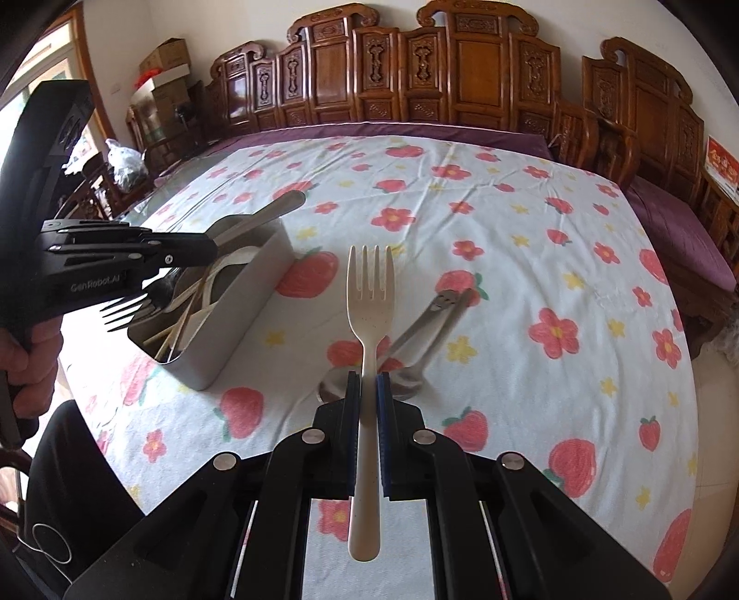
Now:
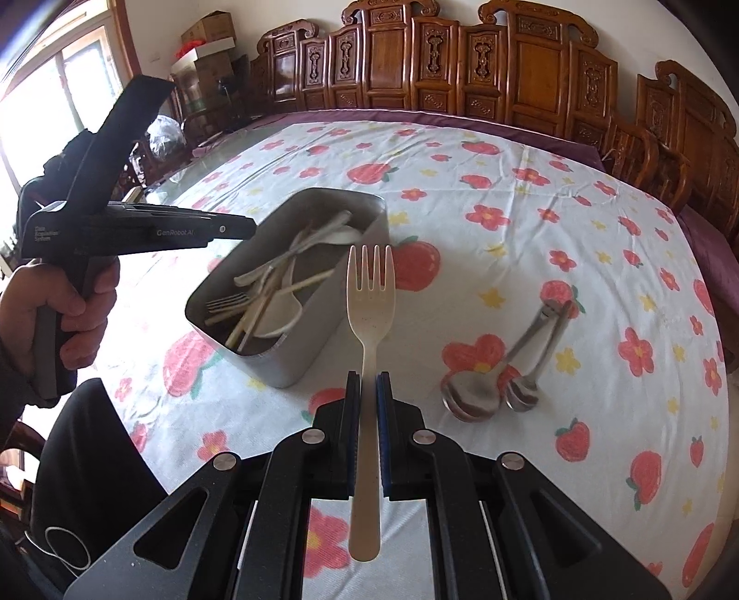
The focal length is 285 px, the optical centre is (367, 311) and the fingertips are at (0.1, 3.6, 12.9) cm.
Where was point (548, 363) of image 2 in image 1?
[436, 354]
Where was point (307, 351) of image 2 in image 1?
[215, 357]
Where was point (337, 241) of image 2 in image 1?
[242, 261]
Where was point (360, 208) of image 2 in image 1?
[261, 229]
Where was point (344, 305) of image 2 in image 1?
[250, 315]
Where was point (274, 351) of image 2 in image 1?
[182, 358]
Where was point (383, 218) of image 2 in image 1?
[281, 236]
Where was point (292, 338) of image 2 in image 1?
[199, 346]
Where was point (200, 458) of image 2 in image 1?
[145, 453]
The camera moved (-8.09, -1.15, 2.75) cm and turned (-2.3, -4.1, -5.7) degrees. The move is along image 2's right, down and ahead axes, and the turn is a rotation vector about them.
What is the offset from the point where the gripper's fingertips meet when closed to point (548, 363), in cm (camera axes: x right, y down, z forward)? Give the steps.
Match in image 1: (436, 354)
Lens distortion: too large to triangulate
Depth ≈ 20.2 cm
Right of the camera ≈ 15.1 cm
Down from the camera ≈ 4.4 cm
From the fingertips = (right, down, depth) - fingertips = (15.1, 4.4, 20.2) - (0.1, 3.6, 12.9) = (15.0, 0.8, 7.3) cm
Between the fingers? no
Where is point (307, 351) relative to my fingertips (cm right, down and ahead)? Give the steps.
Match in image 1: (215, 357)
Lens distortion: too large to triangulate
Depth ≈ 21.9 cm
Right of the camera = (x - centre x) · depth / focal length = (307 - 367) · 21.9 / 285 = -4.6 cm
Down from the camera = (y - centre y) · depth / focal length = (351 - 311) · 21.9 / 285 = 3.1 cm
From the fingertips = (right, down, depth) - fingertips = (-4.6, 3.1, 21.9) - (0.1, 3.6, 12.9) = (-4.7, -0.5, 9.0) cm
Between the fingers? no
